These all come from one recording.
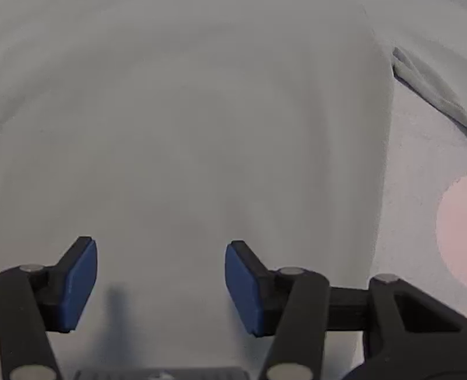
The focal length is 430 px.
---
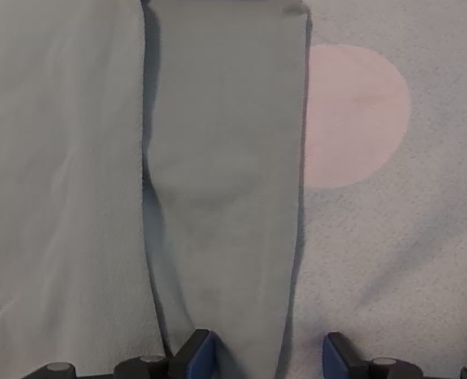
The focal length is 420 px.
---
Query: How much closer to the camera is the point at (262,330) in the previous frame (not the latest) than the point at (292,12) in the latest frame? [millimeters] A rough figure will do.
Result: 95 mm
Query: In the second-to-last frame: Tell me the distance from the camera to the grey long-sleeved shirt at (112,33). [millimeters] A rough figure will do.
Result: 247 mm
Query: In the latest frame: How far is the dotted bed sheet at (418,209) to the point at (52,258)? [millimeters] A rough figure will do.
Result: 158 mm
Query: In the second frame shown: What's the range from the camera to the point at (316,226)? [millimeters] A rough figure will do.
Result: 158 mm
